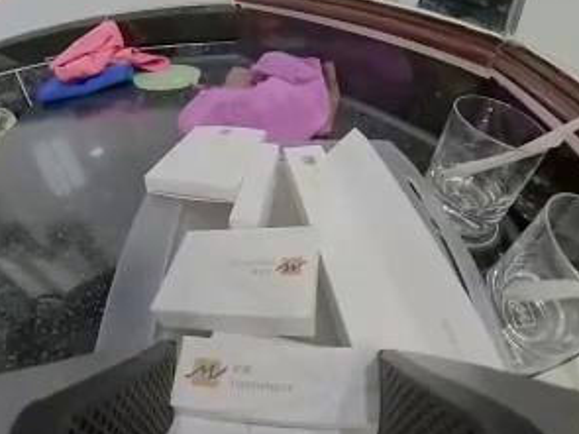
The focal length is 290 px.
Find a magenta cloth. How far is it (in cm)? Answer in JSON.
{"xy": [283, 103], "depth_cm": 30.1}
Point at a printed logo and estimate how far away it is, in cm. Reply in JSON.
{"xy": [205, 376], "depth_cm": 9.5}
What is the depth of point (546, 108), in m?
0.171
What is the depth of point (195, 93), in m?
0.400
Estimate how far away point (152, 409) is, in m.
0.077
